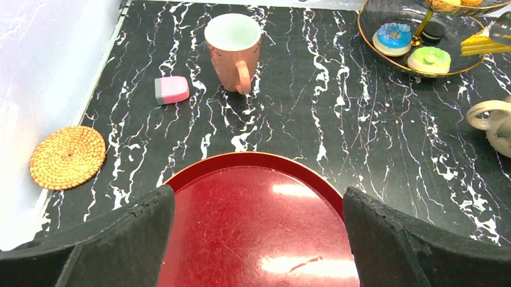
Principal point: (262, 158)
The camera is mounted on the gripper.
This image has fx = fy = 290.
What are the camera-frame x, y, z coordinates of the pink mug, in centimetres? The axes are x right, y down, z forward. [-4.3, -18.7, 42.7]
Output the position of the blue donut relative to the camera: x, y, z in centimetres, axes x right, y down, z forward. [24.3, -22.1, 52.8]
